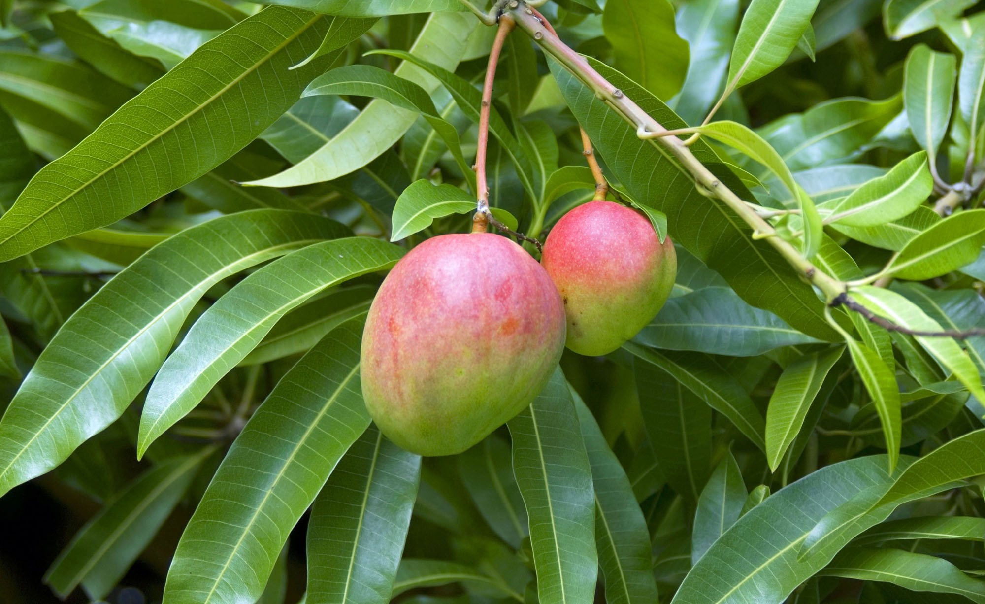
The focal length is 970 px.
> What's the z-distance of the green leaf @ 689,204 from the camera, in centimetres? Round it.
roughly 47 cm
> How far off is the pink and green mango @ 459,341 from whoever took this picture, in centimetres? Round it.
roughly 39 cm
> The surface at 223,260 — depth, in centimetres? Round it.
roughly 51 cm
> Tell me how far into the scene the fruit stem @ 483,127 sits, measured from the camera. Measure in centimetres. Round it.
roughly 47 cm
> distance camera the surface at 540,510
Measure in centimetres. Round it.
roughly 50 cm
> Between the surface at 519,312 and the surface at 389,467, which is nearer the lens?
the surface at 519,312
